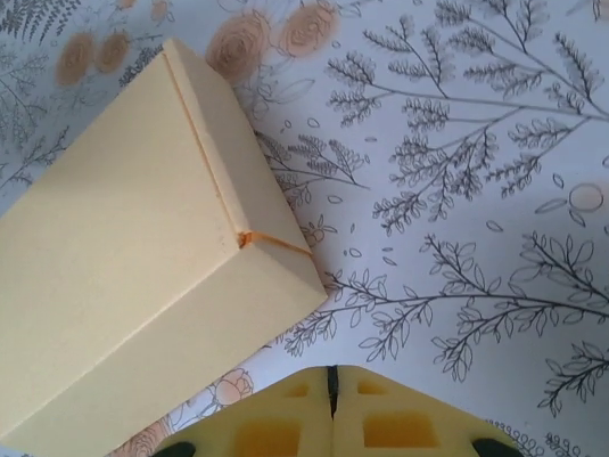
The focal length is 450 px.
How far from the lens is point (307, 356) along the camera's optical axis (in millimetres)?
168

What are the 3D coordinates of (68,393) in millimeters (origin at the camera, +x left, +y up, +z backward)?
(87, -61, -169)

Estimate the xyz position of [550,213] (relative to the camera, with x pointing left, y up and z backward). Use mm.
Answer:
(-77, 5, -134)

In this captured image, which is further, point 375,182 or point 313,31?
point 313,31

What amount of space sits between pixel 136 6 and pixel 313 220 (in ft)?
0.66

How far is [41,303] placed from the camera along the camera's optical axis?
186 millimetres

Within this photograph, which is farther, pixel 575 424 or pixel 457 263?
pixel 457 263

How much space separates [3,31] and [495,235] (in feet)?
1.38

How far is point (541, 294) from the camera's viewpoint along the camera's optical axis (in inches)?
5.17

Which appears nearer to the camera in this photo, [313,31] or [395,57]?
[395,57]

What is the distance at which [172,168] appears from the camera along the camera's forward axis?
163mm

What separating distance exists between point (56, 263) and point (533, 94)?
0.635 feet

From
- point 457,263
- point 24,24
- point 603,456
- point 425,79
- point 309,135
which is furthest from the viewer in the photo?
point 24,24

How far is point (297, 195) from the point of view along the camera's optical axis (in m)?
0.18

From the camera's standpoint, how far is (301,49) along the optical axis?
202mm

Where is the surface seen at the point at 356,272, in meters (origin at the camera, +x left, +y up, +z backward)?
(-0.019, -0.016, -0.164)

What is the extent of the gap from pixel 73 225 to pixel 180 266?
0.07 metres

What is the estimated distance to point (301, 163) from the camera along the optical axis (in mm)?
188

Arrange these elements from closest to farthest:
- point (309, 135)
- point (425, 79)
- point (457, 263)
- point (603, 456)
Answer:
point (603, 456) < point (457, 263) < point (425, 79) < point (309, 135)

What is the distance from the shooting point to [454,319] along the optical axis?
14.3 centimetres

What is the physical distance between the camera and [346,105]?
0.18 m

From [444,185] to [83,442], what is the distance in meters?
0.18

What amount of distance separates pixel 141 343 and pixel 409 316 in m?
0.09
